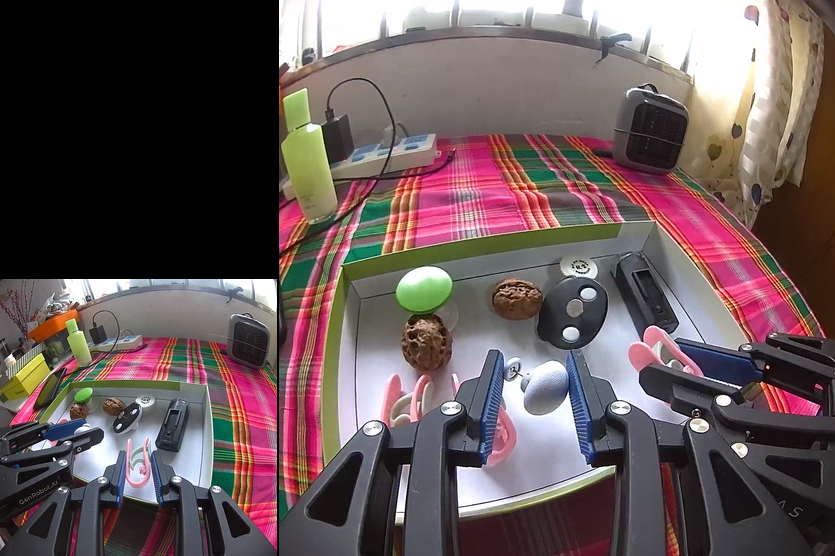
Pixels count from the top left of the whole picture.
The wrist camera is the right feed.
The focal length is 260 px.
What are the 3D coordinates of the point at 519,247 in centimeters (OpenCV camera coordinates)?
(-2.5, -2.0, 17.4)

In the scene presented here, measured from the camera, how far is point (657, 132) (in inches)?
13.04

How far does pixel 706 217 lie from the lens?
323 millimetres

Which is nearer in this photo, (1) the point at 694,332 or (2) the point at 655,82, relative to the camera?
(1) the point at 694,332

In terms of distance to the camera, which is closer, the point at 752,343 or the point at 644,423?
the point at 644,423

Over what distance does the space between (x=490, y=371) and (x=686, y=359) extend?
4.02 inches

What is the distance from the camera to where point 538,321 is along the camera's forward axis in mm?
157

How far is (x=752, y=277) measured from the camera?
0.822 ft

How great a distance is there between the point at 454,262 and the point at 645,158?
0.333m

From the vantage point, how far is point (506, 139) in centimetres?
39.3

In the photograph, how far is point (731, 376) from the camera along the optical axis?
111mm

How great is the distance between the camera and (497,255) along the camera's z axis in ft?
0.560

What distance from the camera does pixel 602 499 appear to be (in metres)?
0.097

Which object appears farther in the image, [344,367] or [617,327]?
[617,327]

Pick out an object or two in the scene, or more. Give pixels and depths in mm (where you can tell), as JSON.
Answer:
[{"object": "shallow box", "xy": [491, 246], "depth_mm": 165}, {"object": "green bottle", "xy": [308, 163]}, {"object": "small heater", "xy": [652, 129], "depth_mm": 326}, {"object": "power strip", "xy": [396, 156], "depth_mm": 268}, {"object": "counter", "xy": [491, 193], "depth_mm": 262}]

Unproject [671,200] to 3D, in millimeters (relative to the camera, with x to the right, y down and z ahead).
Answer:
(161, -109, 332)

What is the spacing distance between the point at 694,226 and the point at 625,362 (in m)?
0.226

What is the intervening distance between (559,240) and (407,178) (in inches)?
8.82
